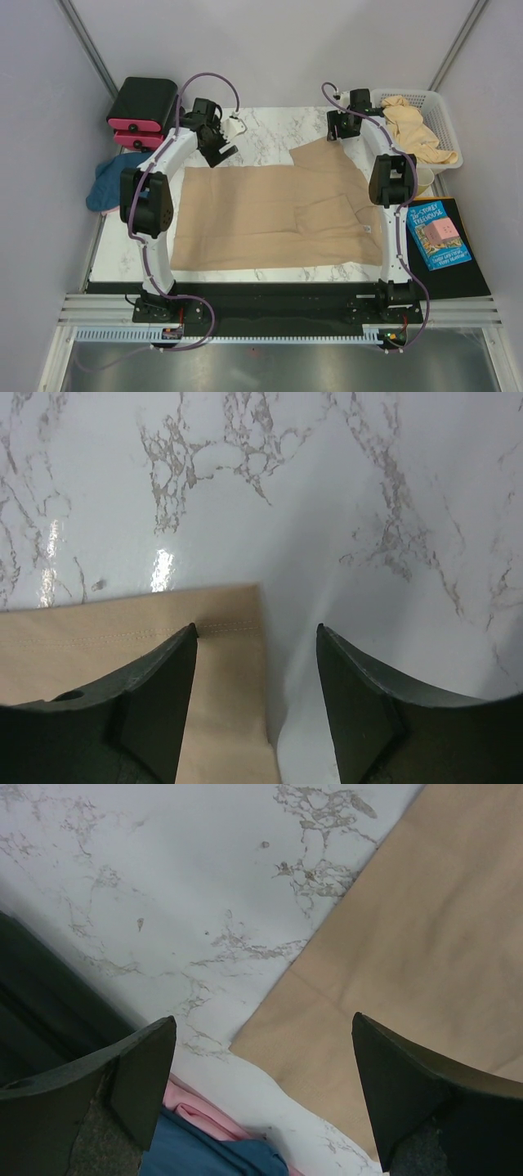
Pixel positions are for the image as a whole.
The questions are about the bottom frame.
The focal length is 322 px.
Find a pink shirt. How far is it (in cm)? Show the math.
Location: (196, 1114)
Endpoints: (199, 1128), (213, 1106)
Size in pixels = sqrt((213 - 199)^2 + (1128 - 1106)^2) = 26 px
True size ≈ 2.5 cm
Depth = focal length * true size / size in pixels = 322 * 2.5 / 26 = 31.0 cm
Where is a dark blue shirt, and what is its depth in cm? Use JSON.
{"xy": [229, 1155], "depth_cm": 31.4}
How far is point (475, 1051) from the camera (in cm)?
21.6
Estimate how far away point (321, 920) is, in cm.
21.5
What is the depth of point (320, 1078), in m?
0.27
